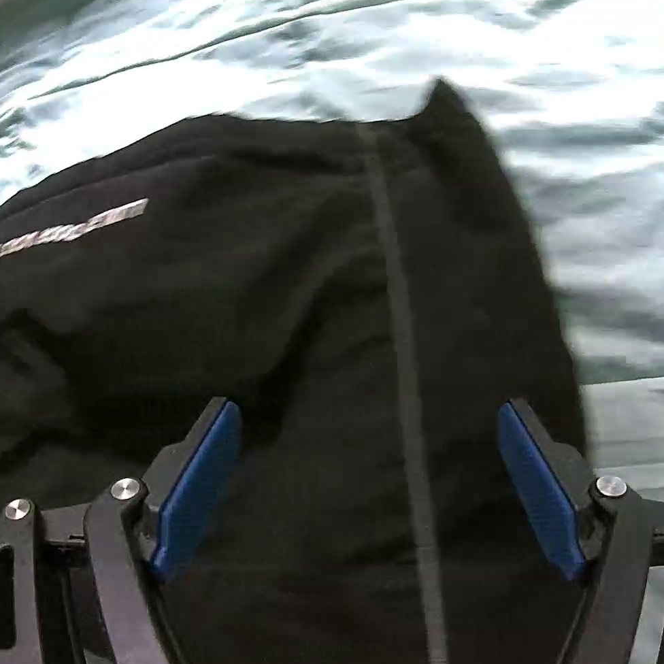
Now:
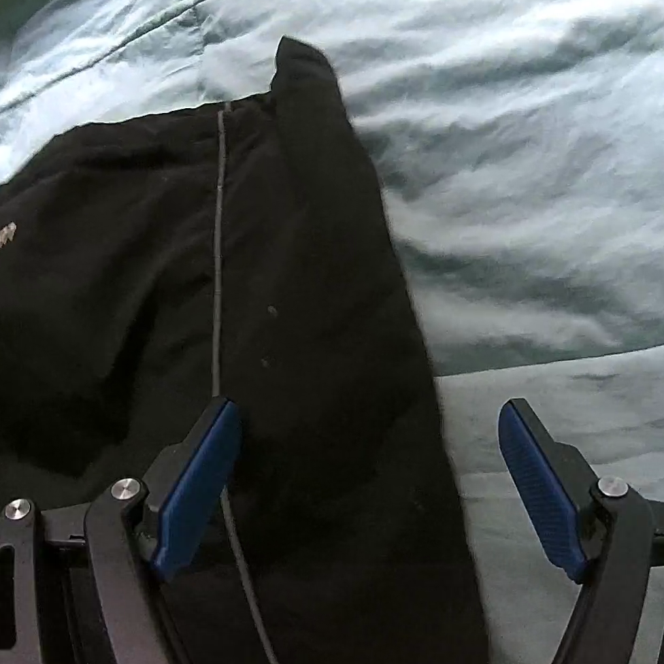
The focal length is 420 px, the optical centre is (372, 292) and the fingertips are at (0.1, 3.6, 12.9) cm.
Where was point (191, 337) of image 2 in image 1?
[373, 339]
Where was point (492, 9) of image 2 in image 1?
[591, 78]
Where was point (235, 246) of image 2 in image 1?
[406, 260]
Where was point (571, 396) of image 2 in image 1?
[648, 407]
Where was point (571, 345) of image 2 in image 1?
[651, 366]
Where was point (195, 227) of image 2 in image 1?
[365, 237]
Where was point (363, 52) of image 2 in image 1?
[480, 99]
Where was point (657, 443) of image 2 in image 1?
out of view
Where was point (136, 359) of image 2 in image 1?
[300, 357]
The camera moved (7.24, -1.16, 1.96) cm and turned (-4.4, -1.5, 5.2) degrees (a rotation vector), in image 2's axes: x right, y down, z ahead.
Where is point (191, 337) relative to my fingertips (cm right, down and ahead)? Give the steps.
In image 1: (373, 339)
Lens distortion: large, but it has little effect on this depth
With the camera's turn undone = (373, 339) rotated by (4.4, 1.5, -5.2) degrees = (387, 306)
Shift in x = 387 - 191 = 196 px
Pixels from centre = 387 - 372 = 15 px
Depth = (focal length * move right - pixels from centre * move ahead) / shift = (420 * 7.24 - 15 * 1.96) / 196 = (3040.8 - 29.4) / 196 = 3011.4 / 196 = 15.4 cm
Right of the camera: about -7.2 cm
Down from the camera: about 1.8 cm
From the fingertips = (right, down, depth) - fingertips = (-7.2, 1.8, 15.4) - (0.1, 3.6, 12.9) = (-7.3, -1.8, 2.5) cm
Would the fingertips close on that exact spot? no
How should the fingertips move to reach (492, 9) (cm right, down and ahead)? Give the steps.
In image 1: (591, 78)
Lens distortion: too large to triangulate
Depth: about 20.2 cm
Right of the camera: about 7.2 cm
Down from the camera: about -17.0 cm
From the fingertips = (right, down, depth) - fingertips = (7.2, -17.0, 20.2) - (0.1, 3.6, 12.9) = (7.1, -20.6, 7.3) cm
Would the fingertips close on that exact spot? no
